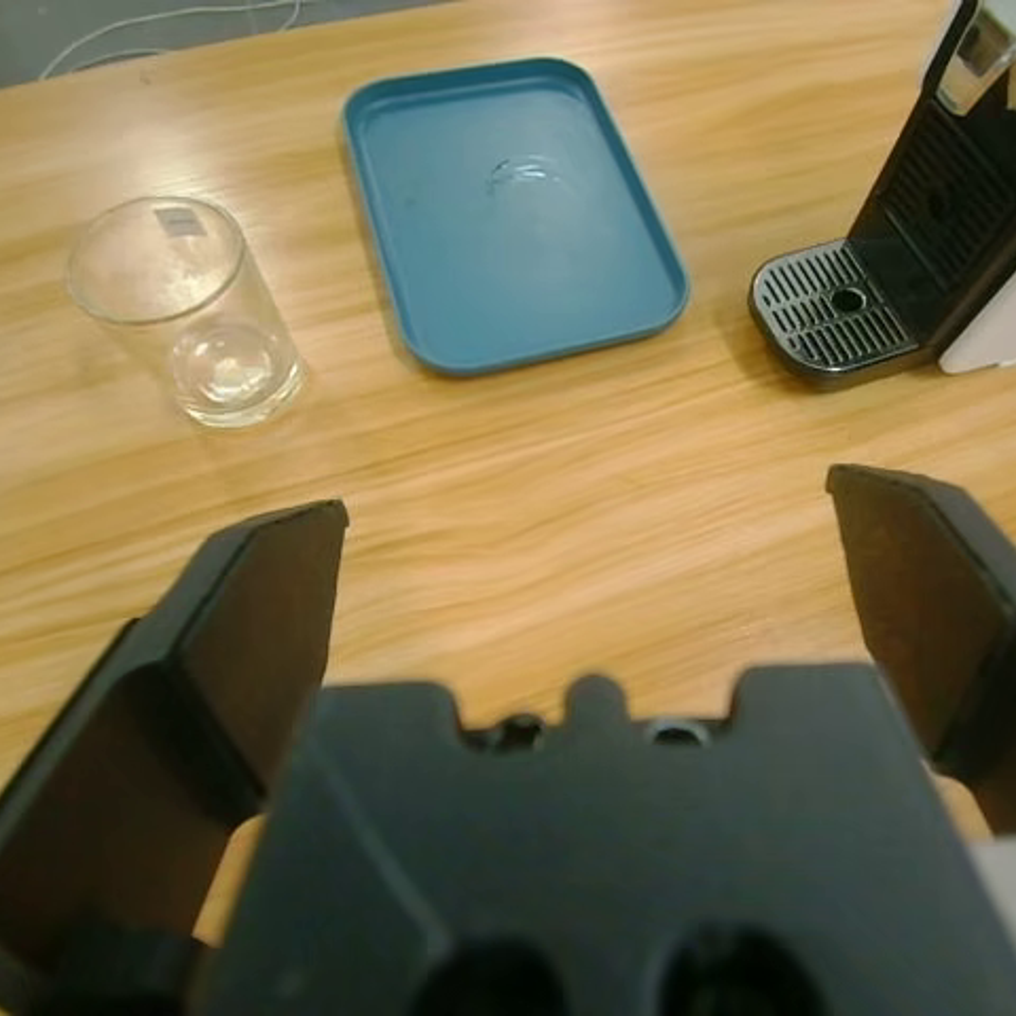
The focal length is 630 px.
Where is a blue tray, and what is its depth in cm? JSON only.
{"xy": [528, 252], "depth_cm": 37.9}
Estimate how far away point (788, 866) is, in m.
0.04
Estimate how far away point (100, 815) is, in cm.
6.5
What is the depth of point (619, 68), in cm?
44.8
